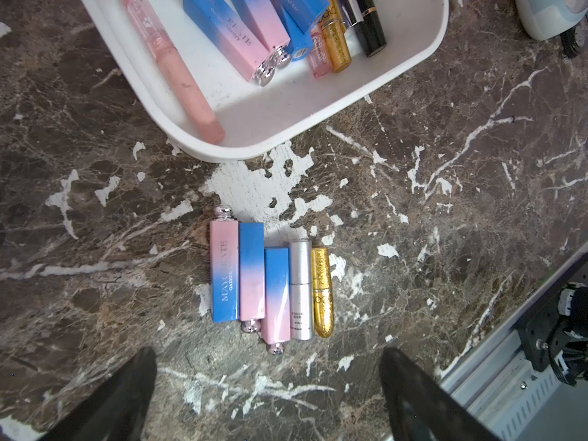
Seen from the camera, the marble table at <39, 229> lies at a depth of 14.4 centimetres.
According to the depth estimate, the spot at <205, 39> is 18.8 centimetres from the camera.
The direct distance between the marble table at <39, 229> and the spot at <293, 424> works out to 24.4 centimetres.
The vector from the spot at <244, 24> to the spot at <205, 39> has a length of 3.3 centimetres.
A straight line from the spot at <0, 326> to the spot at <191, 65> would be 20.9 centimetres long.
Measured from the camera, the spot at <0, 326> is 13.5 centimetres away.
